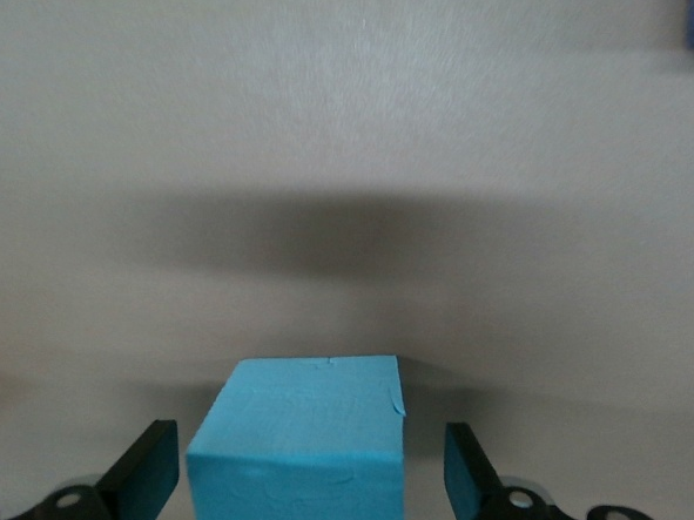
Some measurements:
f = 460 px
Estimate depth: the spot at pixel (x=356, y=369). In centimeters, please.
17.0
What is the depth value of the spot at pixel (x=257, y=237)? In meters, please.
0.167
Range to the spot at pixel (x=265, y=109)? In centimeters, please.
15.6
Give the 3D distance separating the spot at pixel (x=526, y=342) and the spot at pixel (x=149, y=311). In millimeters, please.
145
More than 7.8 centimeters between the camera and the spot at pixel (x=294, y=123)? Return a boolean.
true
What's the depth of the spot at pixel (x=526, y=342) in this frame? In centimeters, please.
17.2
